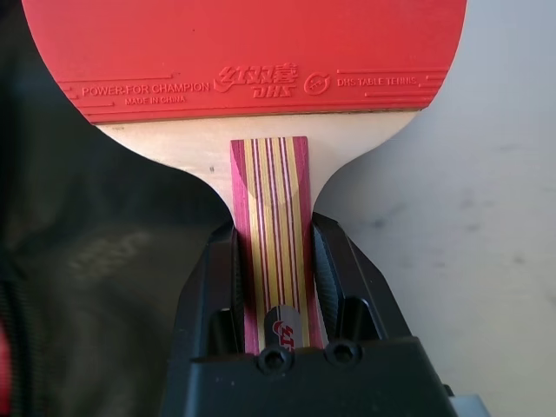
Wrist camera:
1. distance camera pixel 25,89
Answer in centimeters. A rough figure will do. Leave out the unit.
18
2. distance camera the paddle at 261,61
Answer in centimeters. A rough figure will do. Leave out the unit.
11
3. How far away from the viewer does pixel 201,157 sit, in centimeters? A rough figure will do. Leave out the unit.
11
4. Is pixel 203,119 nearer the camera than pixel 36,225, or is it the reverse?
pixel 203,119
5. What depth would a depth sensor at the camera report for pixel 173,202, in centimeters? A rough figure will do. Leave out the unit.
17
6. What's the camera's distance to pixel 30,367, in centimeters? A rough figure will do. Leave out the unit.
16
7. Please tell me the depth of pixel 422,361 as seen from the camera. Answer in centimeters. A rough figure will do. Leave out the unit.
6
